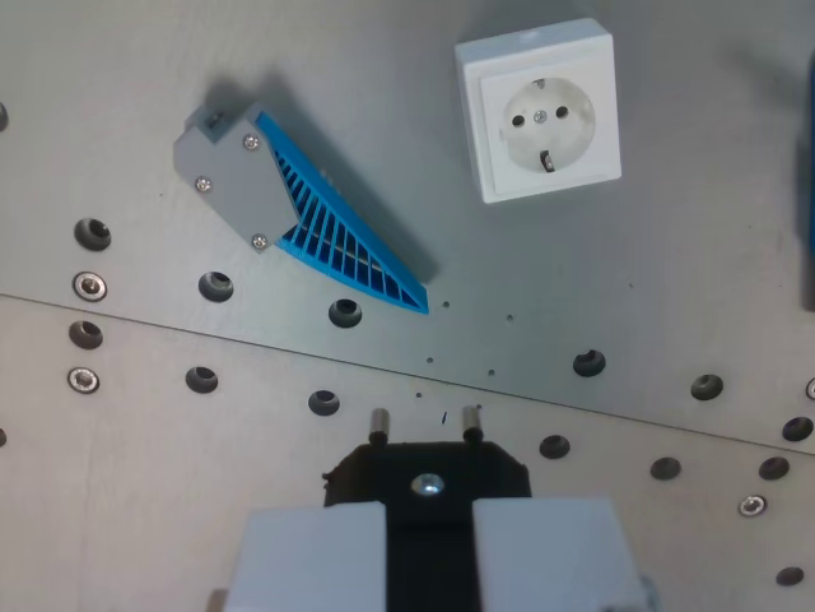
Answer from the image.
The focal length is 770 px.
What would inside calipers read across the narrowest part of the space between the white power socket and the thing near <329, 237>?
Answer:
around 5.9 cm
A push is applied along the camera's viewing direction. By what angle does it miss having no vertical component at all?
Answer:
around 63 degrees
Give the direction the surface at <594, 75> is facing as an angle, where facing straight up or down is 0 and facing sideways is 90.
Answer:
around 10 degrees
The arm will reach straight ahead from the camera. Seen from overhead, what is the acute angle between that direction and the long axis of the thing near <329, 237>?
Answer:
around 41 degrees
